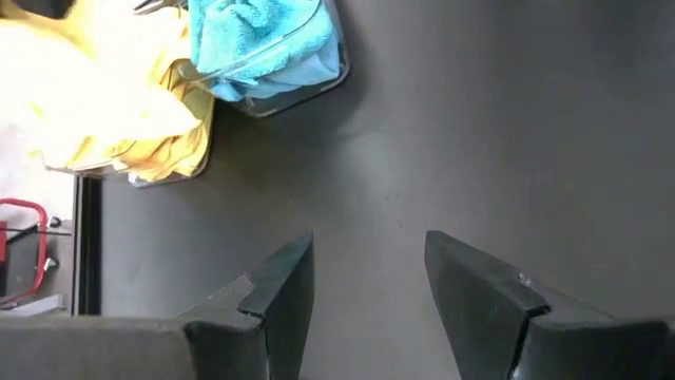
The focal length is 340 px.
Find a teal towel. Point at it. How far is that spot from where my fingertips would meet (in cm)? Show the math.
Where the fingertips would meet: at (371, 253), depth ≈ 11.0 cm
Teal towel: at (239, 27), depth ≈ 31.4 cm
Ahead = object depth - fingertip depth = 31.4 - 11.0 = 20.4 cm
Right of the fingertips ≈ -10.3 cm
Down from the fingertips ≈ -17.2 cm
Straight-line distance = sqrt(ahead^2 + right^2 + down^2) = sqrt(20.4^2 + (-10.3)^2 + (-17.2)^2) = 28.6 cm
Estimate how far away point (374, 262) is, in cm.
32.5
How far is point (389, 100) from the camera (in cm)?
36.7
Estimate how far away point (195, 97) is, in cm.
40.9
